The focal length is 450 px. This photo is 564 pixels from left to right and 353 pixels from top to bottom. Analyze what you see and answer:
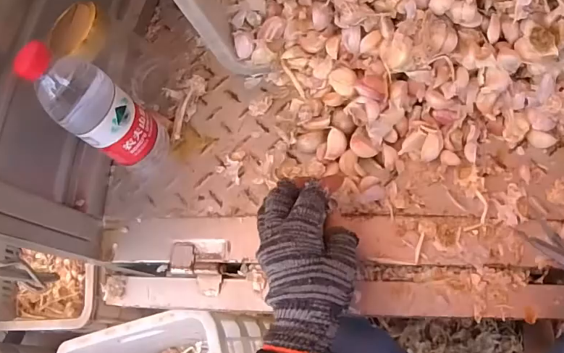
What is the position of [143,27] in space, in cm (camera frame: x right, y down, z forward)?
(-20.8, -22.2, 60.5)

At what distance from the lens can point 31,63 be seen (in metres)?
0.332

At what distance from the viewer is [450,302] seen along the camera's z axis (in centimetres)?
38.4

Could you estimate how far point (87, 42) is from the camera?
0.404 m

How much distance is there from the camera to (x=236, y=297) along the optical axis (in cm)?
45.2

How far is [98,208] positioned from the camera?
0.525 metres

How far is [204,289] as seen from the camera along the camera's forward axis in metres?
0.464

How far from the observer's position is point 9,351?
2.659 ft

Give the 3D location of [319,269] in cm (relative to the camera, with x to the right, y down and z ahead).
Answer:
(2.9, 7.2, 33.9)

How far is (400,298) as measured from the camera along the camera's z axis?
1.317 ft

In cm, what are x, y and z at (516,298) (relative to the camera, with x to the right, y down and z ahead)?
(22.1, 11.0, 36.6)

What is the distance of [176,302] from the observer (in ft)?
1.561
